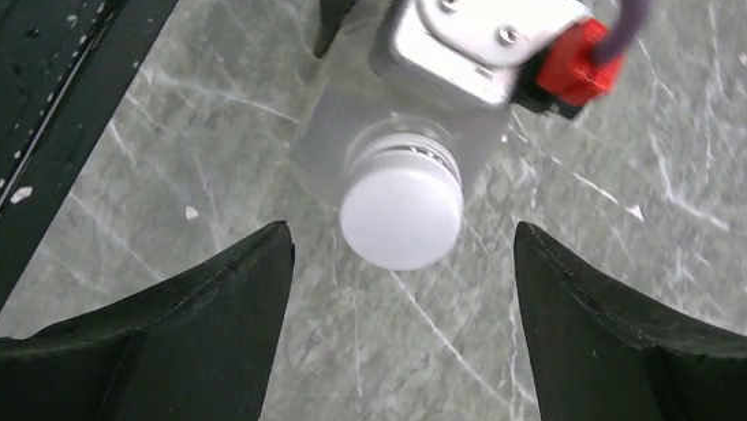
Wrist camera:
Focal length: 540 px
Prompt: Estimate the white cap's real width, not how big it looks in the image. Report lengths in m.
Response: 0.038 m

Prompt: So how far away from us is the white cap in this picture? Report lengths in m.
Response: 0.169 m

Prompt: I need the actual distance from the bottle @ (x=387, y=152) to the white cap @ (x=402, y=207), not the on-screen one. Report lengths in m.
Response: 0.018 m

